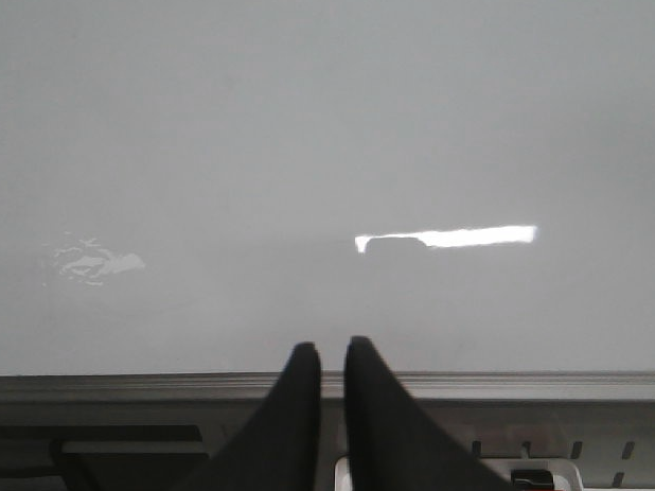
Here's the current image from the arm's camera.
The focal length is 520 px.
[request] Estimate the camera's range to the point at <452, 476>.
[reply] about 0.066 m
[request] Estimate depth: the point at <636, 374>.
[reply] about 0.324 m
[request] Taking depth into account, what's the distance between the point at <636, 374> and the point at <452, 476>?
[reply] about 0.316 m
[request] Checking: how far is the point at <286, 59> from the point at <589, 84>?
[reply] about 0.195 m
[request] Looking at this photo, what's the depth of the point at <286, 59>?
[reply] about 0.349 m
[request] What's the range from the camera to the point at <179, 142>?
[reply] about 0.360 m
